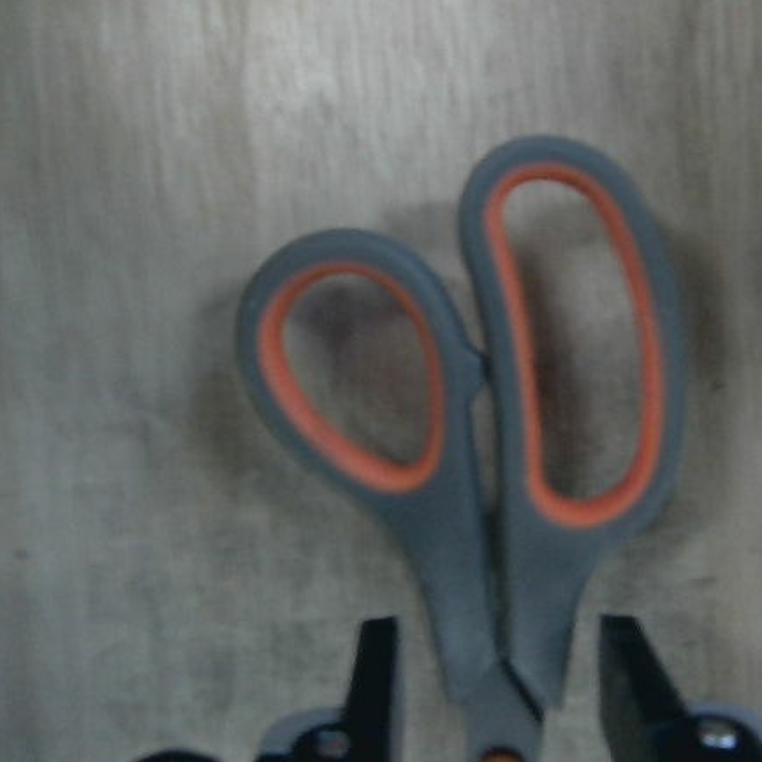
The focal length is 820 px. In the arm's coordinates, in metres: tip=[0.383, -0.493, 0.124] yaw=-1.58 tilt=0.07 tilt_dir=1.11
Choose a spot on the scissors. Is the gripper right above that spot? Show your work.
Scissors: at (502, 595)
Spot straight below the gripper: (499, 665)
Error right in the picture ~ 0.001 m
Error up in the picture ~ 0.015 m
Picture right, in the arm's axes = (cos(yaw), sin(yaw)) = (cos(-1.58), sin(-1.58)) = (-0.009, -1.000)
Picture up, in the arm's axes = (-sin(yaw), cos(yaw)) = (1.000, -0.009)
Move = error right * picture right + error up * picture up = 0.001 * (-0.009, -1.000) + 0.015 * (1.000, -0.009) = (0.015, -0.001) m
Target = tip + move = (0.383, -0.493) + (0.015, -0.001) = (0.398, -0.494) m
Length of the move = sqrt(0.015**2 + (-0.001)**2) = 0.015 m
Lined up (within 0.02 m)? 0.015 < 0.02, so yes
